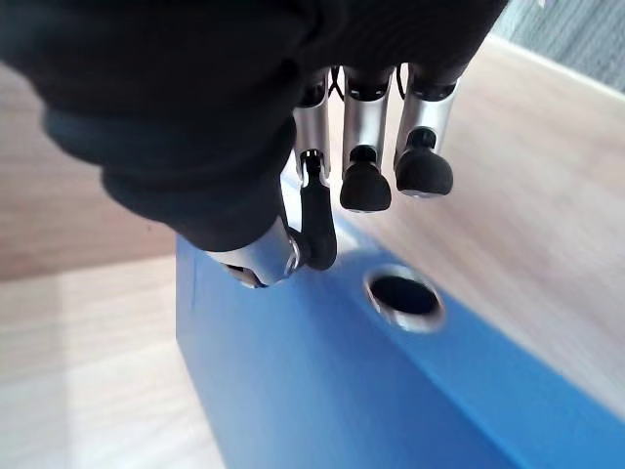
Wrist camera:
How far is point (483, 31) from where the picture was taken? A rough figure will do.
About 7 centimeters.
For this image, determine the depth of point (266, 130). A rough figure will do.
About 6 centimeters.
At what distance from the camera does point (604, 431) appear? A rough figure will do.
About 9 centimeters.
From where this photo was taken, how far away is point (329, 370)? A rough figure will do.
About 14 centimeters.
